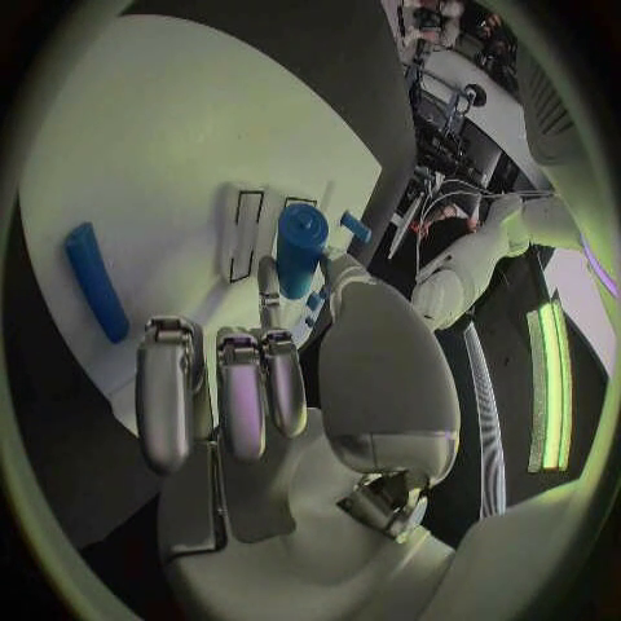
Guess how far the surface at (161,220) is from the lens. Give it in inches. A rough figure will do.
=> Roughly 3 inches.
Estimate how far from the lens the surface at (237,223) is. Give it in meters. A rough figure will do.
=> The camera is 0.10 meters from the surface at (237,223).
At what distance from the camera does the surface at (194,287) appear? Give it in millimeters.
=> Close to 108 millimeters.
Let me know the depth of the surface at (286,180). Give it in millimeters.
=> Roughly 123 millimeters.
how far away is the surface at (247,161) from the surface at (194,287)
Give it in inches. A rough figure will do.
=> It's about 3 inches.
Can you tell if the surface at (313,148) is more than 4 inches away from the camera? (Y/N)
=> Y
